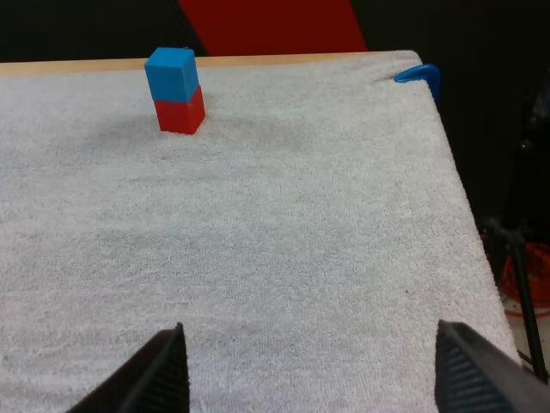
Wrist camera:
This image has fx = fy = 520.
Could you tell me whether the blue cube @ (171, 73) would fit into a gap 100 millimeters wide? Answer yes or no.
yes
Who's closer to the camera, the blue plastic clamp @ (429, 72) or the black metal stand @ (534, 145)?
the blue plastic clamp
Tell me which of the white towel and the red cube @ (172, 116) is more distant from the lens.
the red cube
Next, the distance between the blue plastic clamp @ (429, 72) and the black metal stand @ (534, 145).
about 327 millimeters
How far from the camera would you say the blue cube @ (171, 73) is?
about 524 millimeters
